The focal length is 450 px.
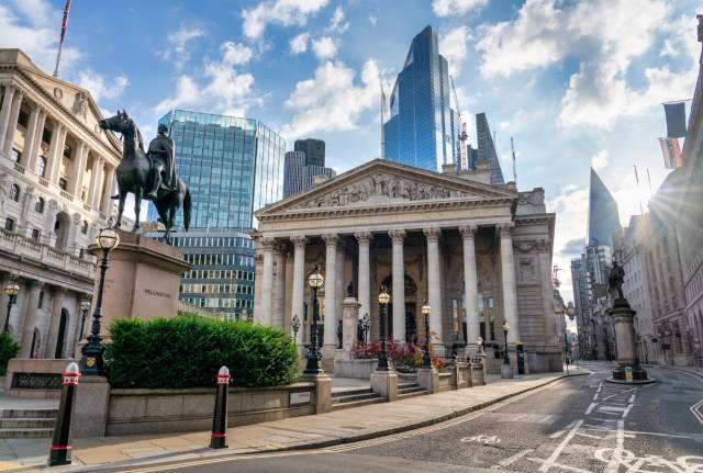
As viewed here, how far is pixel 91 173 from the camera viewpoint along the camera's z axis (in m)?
52.5

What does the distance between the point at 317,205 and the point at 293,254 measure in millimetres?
7390

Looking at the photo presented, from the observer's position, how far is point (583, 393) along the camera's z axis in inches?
910

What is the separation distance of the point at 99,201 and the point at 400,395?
4788cm

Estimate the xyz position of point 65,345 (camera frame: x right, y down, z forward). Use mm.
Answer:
(-27151, 10318, 42906)

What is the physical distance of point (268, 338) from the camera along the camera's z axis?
12.3 m

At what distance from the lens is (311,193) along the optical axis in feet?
166

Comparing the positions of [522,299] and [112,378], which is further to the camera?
[522,299]

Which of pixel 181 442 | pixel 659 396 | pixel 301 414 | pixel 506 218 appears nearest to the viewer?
pixel 181 442

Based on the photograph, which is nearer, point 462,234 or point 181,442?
point 181,442

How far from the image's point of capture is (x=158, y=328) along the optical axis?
10617mm

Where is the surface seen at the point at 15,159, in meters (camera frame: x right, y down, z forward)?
(-30.54, -7.00, 41.16)

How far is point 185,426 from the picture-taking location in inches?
409

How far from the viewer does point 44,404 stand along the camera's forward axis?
10.5 metres

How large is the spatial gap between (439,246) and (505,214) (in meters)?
7.81

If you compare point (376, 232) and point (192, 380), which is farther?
point (376, 232)

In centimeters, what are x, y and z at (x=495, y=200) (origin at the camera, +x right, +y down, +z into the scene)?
(1429, -359, 4475)

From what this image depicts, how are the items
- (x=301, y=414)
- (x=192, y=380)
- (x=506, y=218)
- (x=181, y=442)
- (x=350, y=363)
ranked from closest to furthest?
(x=181, y=442), (x=192, y=380), (x=301, y=414), (x=350, y=363), (x=506, y=218)

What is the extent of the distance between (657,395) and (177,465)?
22.0 m

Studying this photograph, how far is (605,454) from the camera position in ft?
29.3

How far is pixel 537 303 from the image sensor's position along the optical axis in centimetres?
4788

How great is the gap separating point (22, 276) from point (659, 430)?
135 ft

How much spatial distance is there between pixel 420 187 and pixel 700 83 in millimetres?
27939
